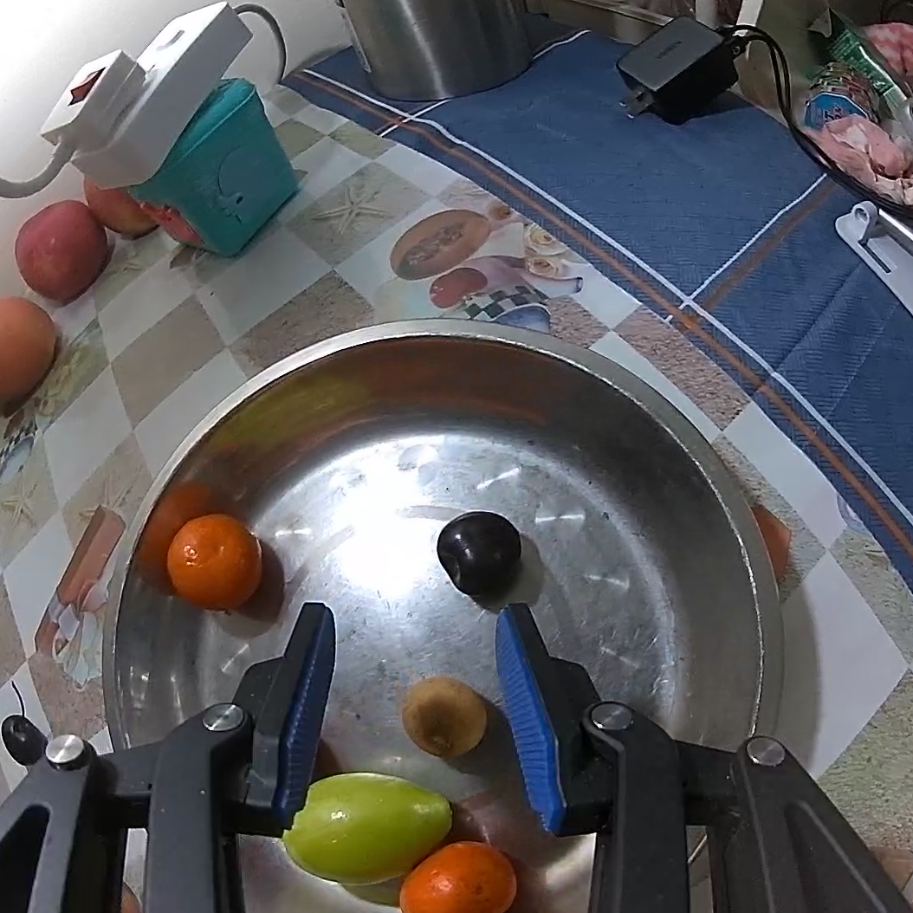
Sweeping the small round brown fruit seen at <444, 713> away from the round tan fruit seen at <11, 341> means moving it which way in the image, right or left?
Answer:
right
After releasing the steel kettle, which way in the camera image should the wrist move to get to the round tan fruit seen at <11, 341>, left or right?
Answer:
left
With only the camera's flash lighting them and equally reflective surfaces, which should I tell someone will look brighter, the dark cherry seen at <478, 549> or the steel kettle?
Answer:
the dark cherry
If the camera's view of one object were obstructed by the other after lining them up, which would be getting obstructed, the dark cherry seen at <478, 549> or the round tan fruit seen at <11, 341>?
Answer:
the round tan fruit
